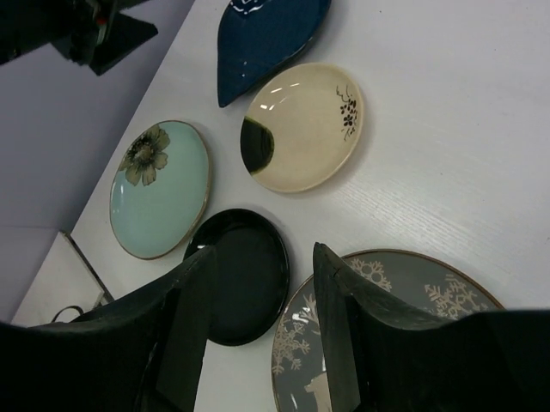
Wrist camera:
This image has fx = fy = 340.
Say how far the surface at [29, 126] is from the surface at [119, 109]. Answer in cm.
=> 13.4 cm
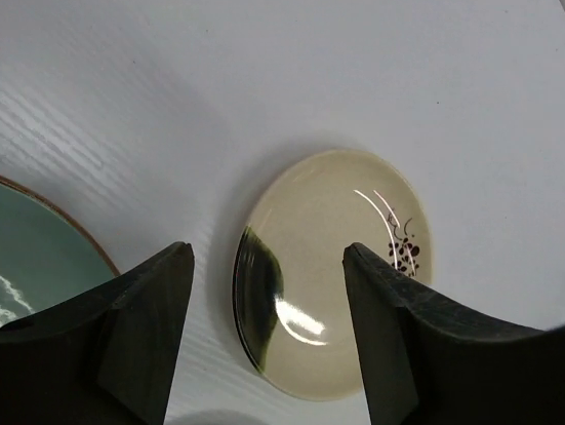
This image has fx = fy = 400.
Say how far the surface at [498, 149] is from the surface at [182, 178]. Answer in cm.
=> 27.8 cm
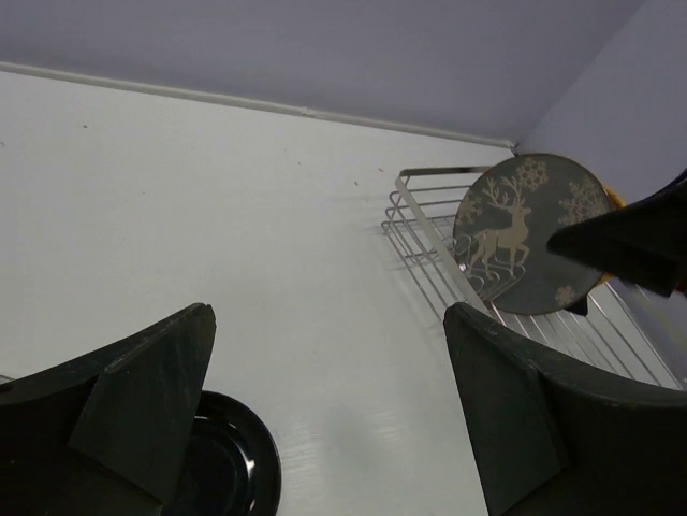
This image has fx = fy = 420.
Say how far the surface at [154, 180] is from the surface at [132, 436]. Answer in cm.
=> 48.9 cm
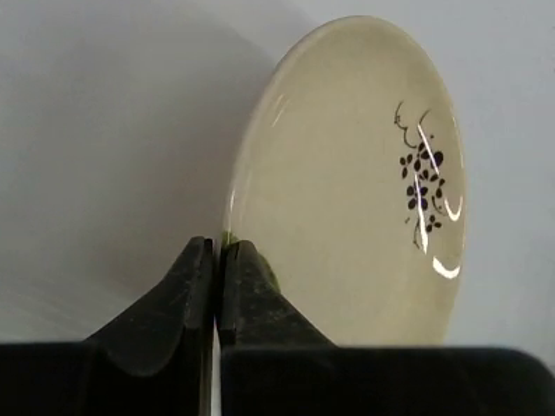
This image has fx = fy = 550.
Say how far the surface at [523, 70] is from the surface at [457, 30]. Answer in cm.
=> 8.1 cm
